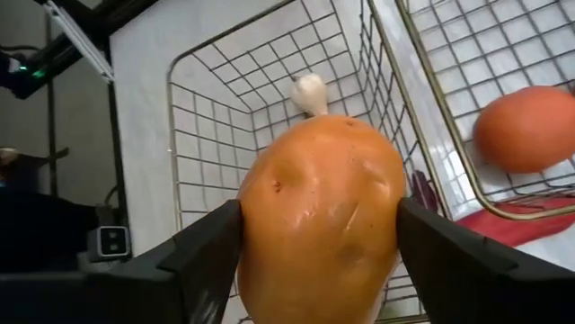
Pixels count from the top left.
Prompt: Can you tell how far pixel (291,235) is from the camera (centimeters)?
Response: approx. 9.1 cm

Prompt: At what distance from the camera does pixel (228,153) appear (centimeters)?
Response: approx. 41.8 cm

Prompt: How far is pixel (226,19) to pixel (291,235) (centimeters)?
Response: approx. 48.4 cm

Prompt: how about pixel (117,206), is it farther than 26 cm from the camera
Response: yes

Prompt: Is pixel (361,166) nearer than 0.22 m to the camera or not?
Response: yes

